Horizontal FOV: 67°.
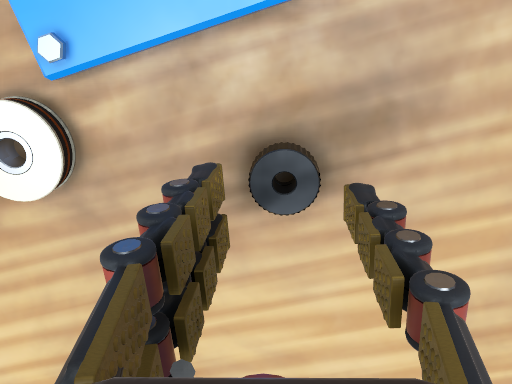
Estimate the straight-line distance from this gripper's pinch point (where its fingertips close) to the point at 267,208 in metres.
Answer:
0.050

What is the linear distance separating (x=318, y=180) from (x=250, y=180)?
3.7 centimetres

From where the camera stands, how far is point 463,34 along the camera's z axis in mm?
197

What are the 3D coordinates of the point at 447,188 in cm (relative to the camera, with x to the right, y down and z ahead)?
(11.2, -0.2, 22.7)

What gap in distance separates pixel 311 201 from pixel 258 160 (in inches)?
1.47

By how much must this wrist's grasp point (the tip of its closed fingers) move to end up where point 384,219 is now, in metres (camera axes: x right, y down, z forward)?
(0.036, -0.003, -0.024)

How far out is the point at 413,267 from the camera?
11.4 cm

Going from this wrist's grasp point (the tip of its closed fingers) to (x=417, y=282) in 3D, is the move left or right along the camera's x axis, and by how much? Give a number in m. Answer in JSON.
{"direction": "right", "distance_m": 0.031}

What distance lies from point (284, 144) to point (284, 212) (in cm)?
3.8

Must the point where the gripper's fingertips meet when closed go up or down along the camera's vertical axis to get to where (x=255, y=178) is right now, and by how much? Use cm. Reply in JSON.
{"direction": "up", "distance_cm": 2.0}

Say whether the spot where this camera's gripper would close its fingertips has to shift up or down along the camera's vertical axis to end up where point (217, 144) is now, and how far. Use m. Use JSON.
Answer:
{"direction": "up", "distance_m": 0.041}

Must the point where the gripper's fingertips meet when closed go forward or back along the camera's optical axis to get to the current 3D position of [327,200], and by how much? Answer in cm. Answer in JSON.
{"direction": "forward", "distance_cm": 6.7}

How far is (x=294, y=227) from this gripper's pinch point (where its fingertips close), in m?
0.077

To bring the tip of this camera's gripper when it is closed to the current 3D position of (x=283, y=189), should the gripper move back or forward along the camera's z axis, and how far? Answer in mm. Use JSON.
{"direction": "forward", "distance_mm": 53}

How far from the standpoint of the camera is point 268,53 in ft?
0.679

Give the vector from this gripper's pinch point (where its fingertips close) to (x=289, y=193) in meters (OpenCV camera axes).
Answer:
(0.006, -0.012, 0.046)

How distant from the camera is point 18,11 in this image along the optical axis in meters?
0.195

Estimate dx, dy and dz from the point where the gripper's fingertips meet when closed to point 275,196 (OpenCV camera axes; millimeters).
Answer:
(-1, -10, 47)

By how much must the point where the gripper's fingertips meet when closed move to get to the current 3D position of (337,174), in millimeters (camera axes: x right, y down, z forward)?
(36, -23, 61)

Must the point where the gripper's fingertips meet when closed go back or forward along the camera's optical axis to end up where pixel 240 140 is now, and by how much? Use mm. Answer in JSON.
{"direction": "forward", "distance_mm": 57}
